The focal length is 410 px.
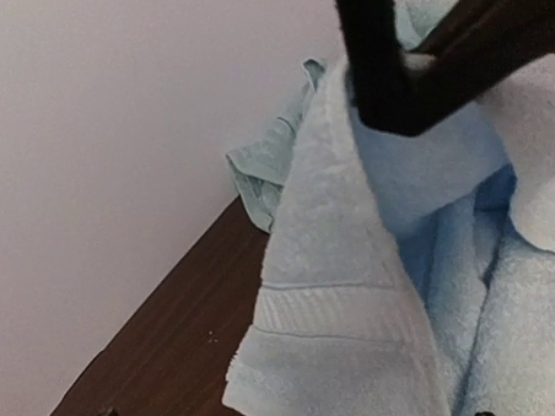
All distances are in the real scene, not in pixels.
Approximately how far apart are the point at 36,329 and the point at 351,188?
425 millimetres

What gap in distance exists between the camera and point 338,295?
0.395 feet

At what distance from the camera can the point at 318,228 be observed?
0.11m

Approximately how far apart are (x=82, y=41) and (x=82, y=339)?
12.42 inches

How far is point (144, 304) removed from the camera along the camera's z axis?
0.43 m

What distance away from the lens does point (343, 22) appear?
0.216 ft

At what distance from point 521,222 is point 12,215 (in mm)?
422

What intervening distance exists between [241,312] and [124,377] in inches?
5.83

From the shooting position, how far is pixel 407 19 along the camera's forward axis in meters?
0.37

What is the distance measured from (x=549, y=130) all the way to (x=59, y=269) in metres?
0.43

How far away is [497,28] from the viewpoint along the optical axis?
0.06 metres

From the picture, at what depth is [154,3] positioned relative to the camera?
375 mm

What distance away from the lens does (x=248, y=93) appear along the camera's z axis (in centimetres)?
44.4

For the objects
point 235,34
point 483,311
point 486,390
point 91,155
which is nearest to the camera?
point 486,390

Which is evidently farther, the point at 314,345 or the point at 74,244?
the point at 74,244

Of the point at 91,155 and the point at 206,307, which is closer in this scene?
the point at 206,307

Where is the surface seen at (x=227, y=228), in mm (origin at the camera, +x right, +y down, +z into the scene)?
(-51, 21, 425)

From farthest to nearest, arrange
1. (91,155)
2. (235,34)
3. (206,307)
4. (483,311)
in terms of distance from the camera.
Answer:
(235,34) > (91,155) > (206,307) > (483,311)

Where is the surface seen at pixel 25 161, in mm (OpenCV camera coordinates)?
(-247, -48, 353)

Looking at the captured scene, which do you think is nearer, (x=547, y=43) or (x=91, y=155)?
(x=547, y=43)

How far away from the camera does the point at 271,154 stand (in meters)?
0.39

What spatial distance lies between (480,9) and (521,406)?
13.1 cm

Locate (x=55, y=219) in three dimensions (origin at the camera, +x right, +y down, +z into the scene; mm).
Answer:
(-224, 9, 378)
